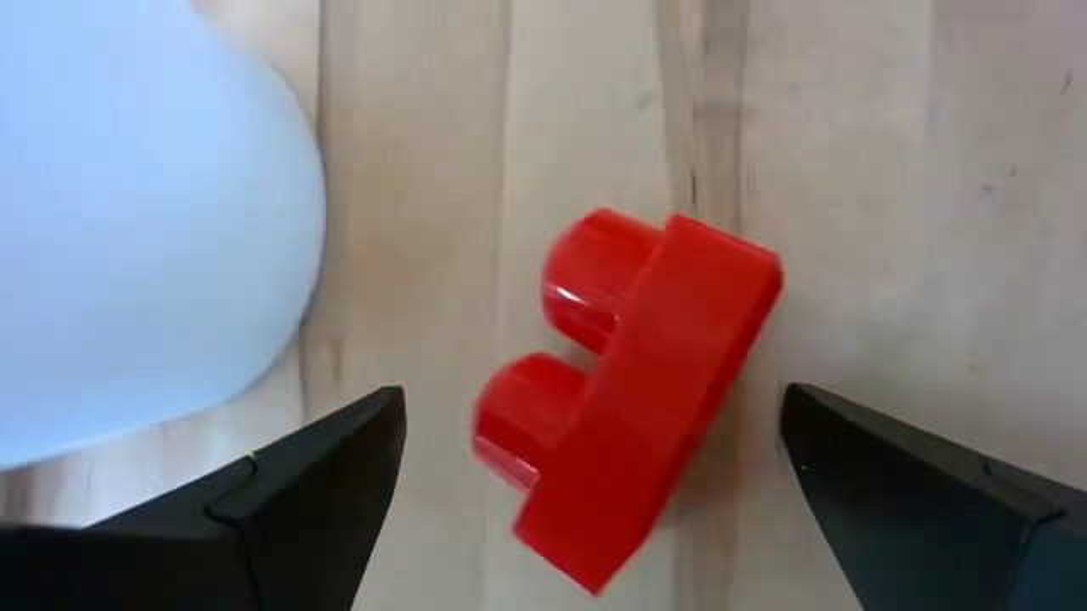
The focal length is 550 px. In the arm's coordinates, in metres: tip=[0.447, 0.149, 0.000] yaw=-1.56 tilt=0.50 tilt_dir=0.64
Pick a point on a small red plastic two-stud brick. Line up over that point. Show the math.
Small red plastic two-stud brick: at (658, 296)
Spot straight below the gripper: (599, 406)
Gap right in the picture ≈ 0.014 m
Gap up in the picture ≈ 0.020 m
Picture right, in the arm's axes = (cos(yaw), sin(yaw)) = (cos(-1.56), sin(-1.56)) = (0.011, -1.000)
Picture up, in the arm's axes = (-sin(yaw), cos(yaw)) = (1.000, 0.011)
Move = gap right * picture right + gap up * picture up = 0.014 * (0.011, -1.000) + 0.020 * (1.000, 0.011) = (0.020, -0.014) m
Target = tip + move = (0.447, 0.149) + (0.020, -0.014) = (0.467, 0.135) m
Distance to move = sqrt(0.020^2 + (-0.014)^2) = 0.024 m
Already lined up (within 0.02 m)? 0.024 >= 0.02, so no
